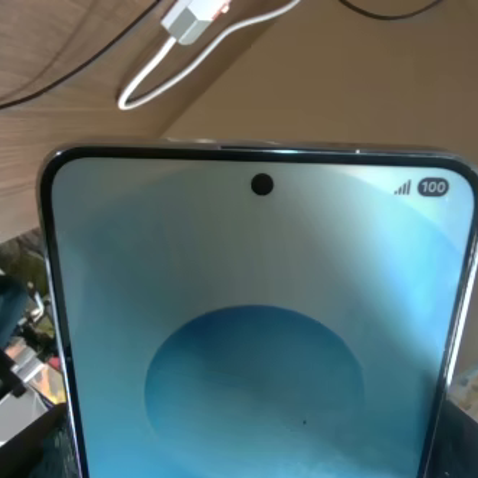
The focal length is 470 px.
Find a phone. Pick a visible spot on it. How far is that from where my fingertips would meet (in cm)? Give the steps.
Where the fingertips would meet: at (247, 427), depth ≈ 9.5 cm
Phone: at (262, 267), depth ≈ 8.3 cm
Forward = object depth − fingertip depth = 8.3 − 9.5 = -1.2 cm
Right of the fingertips ≈ 0.3 cm
Down from the fingertips ≈ -3.3 cm
Total distance = √(forward² + right² + down²) = √((-1.2)² + 0.3² + (-3.3)²) = 3.5 cm
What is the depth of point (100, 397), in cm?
9.1
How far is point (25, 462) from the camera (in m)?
0.075
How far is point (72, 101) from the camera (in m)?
0.431
